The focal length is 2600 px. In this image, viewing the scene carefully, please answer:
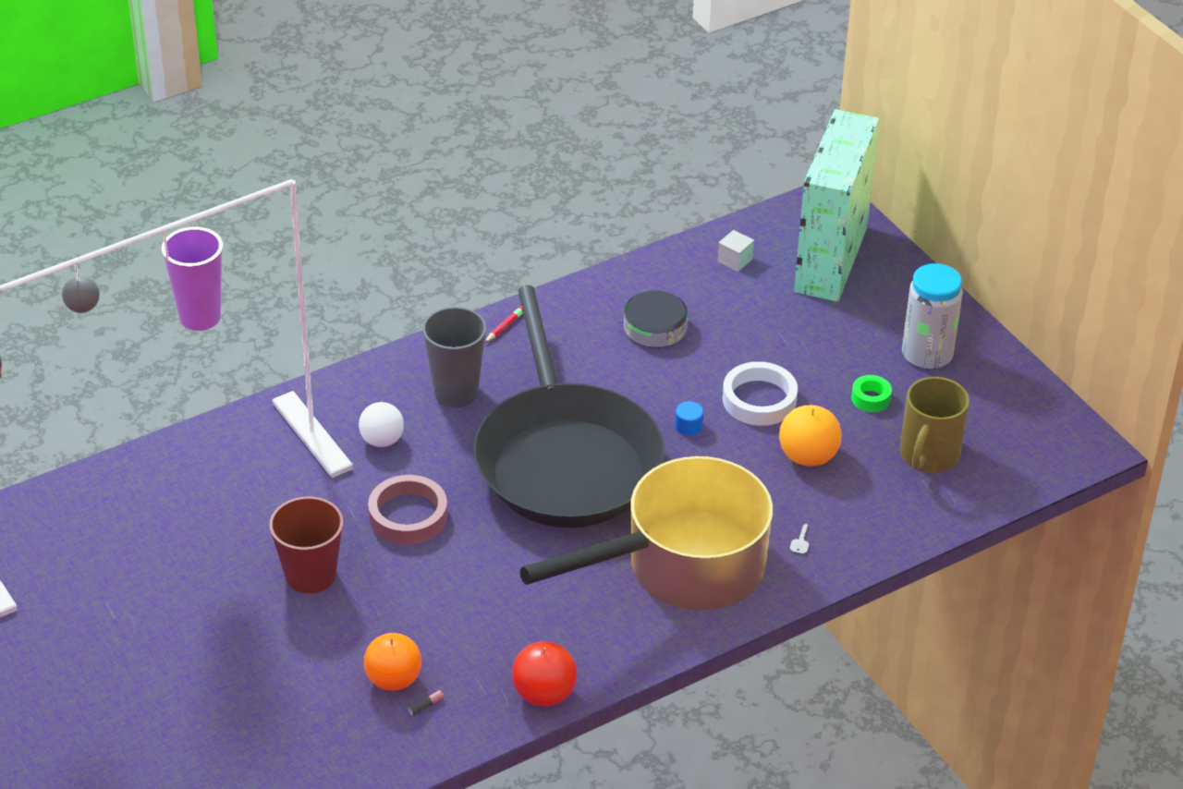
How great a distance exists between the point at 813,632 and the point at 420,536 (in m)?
1.268

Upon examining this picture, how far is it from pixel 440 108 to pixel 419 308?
2.043 feet

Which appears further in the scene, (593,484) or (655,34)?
(655,34)

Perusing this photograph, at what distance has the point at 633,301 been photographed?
3484 millimetres

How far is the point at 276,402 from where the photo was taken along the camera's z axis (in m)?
3.363

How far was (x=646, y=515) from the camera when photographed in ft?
10.502

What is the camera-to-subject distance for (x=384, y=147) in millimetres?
5237

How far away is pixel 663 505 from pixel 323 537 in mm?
421

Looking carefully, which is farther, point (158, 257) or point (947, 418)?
point (158, 257)

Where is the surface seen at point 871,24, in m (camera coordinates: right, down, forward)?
(0.381, -0.504, 3.538)

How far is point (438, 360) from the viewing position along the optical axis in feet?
10.882

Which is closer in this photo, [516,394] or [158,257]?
[516,394]

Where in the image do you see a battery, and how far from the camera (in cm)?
[425,703], 300.0 cm

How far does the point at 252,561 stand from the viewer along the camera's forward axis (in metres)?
3.173

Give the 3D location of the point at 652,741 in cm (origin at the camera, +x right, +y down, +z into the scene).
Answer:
(9.8, 55.1, 412.6)

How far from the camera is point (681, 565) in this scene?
3.075m

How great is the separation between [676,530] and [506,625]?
0.852ft

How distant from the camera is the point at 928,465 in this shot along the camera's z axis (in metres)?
3.296
